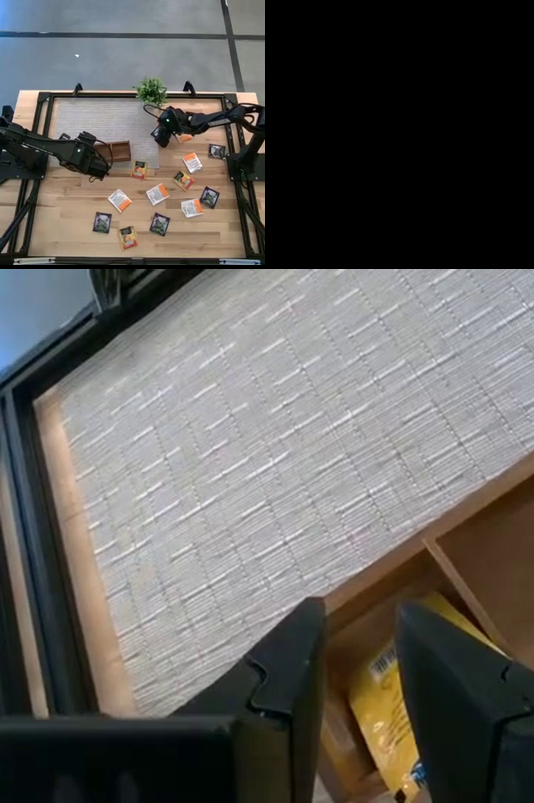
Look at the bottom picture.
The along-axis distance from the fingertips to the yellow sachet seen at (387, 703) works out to 7.0 centimeters.
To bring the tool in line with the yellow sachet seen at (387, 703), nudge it right.
